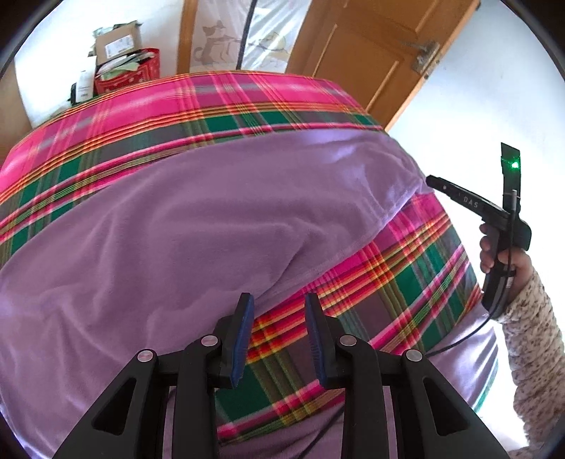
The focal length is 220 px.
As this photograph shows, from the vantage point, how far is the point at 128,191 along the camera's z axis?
0.161 meters

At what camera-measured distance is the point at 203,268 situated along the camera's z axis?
5.94 inches

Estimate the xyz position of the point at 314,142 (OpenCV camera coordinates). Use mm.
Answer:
(43, -131, 264)

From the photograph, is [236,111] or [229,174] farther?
[236,111]

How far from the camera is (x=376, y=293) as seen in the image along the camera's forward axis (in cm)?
19.7

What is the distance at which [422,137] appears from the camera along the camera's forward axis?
2.840 ft

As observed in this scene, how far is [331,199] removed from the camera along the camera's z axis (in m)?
0.216

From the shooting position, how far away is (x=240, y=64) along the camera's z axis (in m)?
1.145

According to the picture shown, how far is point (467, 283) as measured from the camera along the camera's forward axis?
9.90 inches

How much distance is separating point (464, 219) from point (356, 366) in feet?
3.790

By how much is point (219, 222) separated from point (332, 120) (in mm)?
273

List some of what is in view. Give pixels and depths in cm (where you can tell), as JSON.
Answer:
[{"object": "plaid blanket", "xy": [247, 102], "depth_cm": 27.8}, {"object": "red bag", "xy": [132, 76]}, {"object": "cardboard box", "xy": [118, 44]}, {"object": "purple garment", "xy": [169, 230], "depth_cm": 15.4}]

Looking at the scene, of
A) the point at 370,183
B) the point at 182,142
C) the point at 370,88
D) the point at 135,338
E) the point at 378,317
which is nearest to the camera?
the point at 135,338

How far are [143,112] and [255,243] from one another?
0.257 meters

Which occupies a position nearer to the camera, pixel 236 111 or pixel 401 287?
pixel 401 287

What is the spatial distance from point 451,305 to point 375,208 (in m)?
0.177

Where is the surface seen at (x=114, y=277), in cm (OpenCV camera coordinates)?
(-12.3, 2.6, 12.5)

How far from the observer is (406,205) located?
0.880 feet
